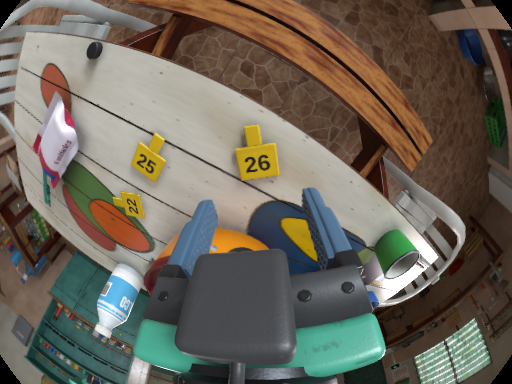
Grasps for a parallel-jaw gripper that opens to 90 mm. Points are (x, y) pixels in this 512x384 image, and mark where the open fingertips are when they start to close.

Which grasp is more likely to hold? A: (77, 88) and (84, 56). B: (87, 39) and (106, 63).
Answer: B

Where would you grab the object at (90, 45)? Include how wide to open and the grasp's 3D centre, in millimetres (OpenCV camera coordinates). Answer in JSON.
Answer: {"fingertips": [[92, 67], [102, 33]], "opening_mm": 46, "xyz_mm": [-200, -178, 114]}

